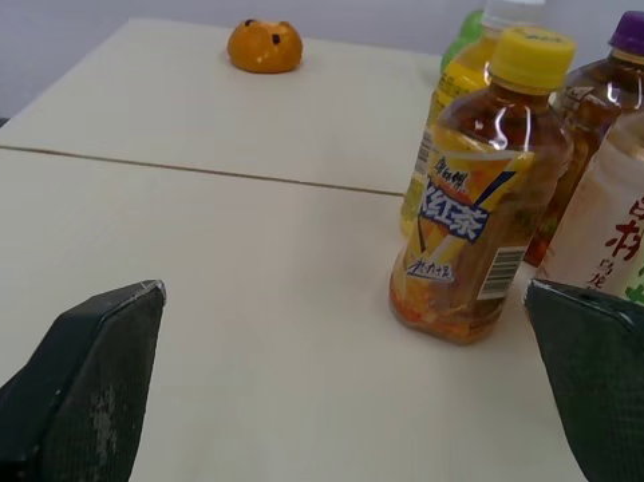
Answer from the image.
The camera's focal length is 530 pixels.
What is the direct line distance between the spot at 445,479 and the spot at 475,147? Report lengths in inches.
Straight line: 5.3 in.

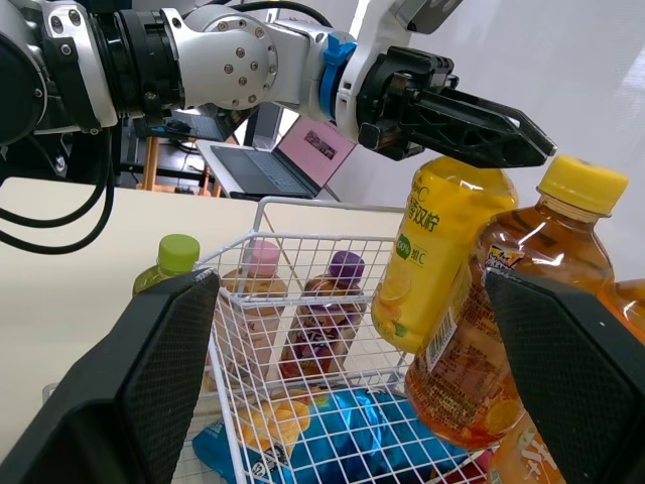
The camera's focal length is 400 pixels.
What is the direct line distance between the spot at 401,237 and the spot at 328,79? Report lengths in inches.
Straight line: 4.6 in.

